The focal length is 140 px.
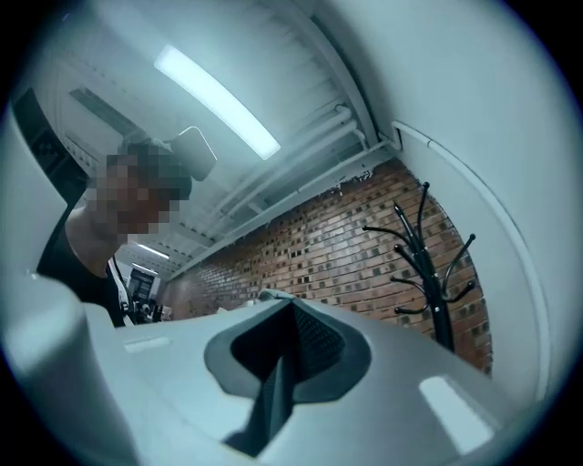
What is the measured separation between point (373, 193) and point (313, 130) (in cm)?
75.8

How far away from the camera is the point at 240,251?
184.4cm

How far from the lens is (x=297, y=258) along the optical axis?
117.2 centimetres

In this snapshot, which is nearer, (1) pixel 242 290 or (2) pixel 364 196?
(2) pixel 364 196

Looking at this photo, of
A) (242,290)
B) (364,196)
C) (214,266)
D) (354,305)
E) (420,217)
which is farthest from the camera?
(214,266)

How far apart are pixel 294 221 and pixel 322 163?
857mm

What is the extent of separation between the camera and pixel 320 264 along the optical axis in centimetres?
101.2

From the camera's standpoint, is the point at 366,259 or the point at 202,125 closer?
the point at 366,259

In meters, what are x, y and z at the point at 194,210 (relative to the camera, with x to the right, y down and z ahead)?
(-1.840, -0.406, 2.210)

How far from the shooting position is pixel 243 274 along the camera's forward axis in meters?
1.551

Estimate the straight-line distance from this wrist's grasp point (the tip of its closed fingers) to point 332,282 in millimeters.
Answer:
872

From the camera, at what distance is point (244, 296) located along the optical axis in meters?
1.351

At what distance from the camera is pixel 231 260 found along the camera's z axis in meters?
1.897

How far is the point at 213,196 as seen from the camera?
1930 mm

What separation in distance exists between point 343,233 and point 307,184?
25.79 inches

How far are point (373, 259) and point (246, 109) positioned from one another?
4.404 ft

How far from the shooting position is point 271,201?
207.6cm

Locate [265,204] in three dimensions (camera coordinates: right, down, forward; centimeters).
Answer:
(-43.2, -44.0, 208.5)

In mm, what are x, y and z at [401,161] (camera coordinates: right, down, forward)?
(965, -635, 951)

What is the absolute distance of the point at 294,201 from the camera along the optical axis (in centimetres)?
154.7

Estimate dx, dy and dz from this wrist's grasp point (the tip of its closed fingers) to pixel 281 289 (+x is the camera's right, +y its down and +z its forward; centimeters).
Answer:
(-8.9, 43.7, 100.2)

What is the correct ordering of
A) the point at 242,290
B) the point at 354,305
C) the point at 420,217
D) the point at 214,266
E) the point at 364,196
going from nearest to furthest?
the point at 420,217 < the point at 354,305 < the point at 364,196 < the point at 242,290 < the point at 214,266

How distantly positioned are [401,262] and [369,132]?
4.072ft

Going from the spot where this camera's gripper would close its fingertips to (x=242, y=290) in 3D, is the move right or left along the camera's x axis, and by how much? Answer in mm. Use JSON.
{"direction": "left", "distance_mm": 557}

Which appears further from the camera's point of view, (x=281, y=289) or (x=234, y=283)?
(x=234, y=283)

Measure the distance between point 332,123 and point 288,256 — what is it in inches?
49.95

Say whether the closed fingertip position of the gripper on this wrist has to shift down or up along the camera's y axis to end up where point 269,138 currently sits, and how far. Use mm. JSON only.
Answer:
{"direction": "up", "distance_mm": 789}
